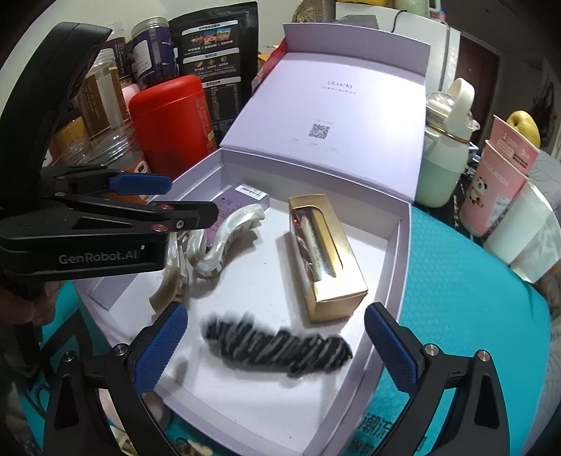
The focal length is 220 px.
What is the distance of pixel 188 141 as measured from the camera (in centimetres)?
22.5

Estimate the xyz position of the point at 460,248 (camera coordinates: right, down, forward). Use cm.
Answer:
(22.7, 1.1, 19.5)

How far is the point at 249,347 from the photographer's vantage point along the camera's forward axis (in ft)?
0.435

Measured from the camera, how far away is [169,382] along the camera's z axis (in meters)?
0.121

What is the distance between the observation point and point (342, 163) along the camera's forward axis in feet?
0.632

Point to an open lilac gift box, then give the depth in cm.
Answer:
(393, 267), 15.6 cm

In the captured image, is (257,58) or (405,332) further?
(257,58)

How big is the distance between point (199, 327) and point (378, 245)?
0.617 ft

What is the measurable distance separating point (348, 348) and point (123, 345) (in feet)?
0.450

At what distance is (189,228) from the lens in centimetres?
12.5

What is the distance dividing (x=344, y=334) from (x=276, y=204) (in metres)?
0.159

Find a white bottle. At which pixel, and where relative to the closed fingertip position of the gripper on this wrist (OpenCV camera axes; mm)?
(445, 151), offset (205, -144, 56)

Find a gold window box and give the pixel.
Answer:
[326,249]

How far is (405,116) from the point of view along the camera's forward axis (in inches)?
7.19

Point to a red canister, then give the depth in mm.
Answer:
(172,119), 197 mm

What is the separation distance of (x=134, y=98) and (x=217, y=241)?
0.210 metres

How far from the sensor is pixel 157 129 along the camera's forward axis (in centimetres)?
19.9

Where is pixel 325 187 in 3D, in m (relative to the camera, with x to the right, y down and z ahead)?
(0.050, -0.052, 0.208)

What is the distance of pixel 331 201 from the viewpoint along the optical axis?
0.216 meters

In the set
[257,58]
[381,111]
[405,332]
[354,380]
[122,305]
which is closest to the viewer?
[405,332]

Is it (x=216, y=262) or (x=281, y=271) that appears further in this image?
(x=281, y=271)

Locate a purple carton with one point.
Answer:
[242,196]
